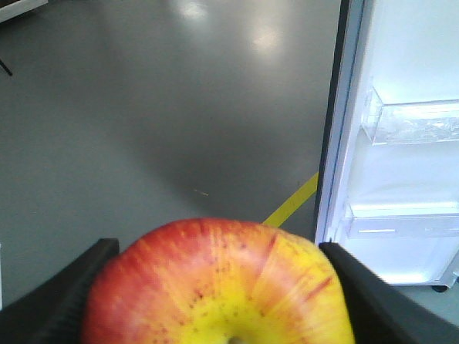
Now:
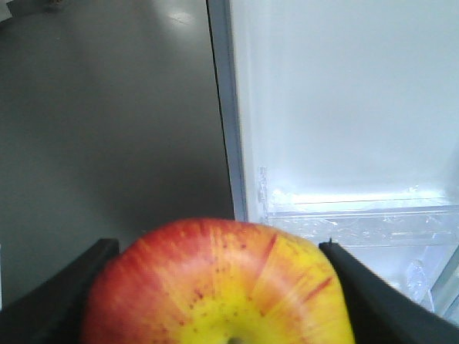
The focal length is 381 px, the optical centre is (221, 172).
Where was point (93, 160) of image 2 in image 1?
[141, 131]
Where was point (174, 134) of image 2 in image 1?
[215, 107]
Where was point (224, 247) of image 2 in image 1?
moved
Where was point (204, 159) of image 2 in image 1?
[246, 128]
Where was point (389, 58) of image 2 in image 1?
out of view
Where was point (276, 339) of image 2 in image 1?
moved
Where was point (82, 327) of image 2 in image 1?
on the gripper
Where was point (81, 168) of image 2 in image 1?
[130, 137]
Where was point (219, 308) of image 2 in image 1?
moved
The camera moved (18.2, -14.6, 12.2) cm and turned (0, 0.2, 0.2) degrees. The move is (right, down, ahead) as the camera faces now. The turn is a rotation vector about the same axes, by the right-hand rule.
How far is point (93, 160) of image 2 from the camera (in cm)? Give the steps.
In image 1: (141, 131)
Lens distortion: small
Corrected for the turn = (141, 131) rotated by (0, -0.2, -0.2) degrees = (139, 131)
Parallax in x = 139 − 93 = 46 px
Pixels from centre = 139 − 221 = -82 px
Depth = (focal length × move right − pixels from centre × move ahead) ÷ parallax = (381 × 18.2 − (-82) × 12.2) ÷ 46 = (6934.2 − (-1000.4)) ÷ 46 = 7934.6 ÷ 46 = 172.5 cm
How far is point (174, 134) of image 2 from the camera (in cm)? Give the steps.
In image 1: (215, 107)
Lens distortion: small
Corrected for the turn = (215, 107) rotated by (0, -0.2, -0.2) degrees = (213, 107)
Parallax in x = 213 − 174 = 39 px
Pixels from centre = 213 − 221 = -8 px
Depth = (focal length × move right − pixels from centre × move ahead) ÷ parallax = (381 × 18.2 − (-8) × 12.2) ÷ 39 = (6934.2 − (-97.6)) ÷ 39 = 7031.8 ÷ 39 = 180.3 cm
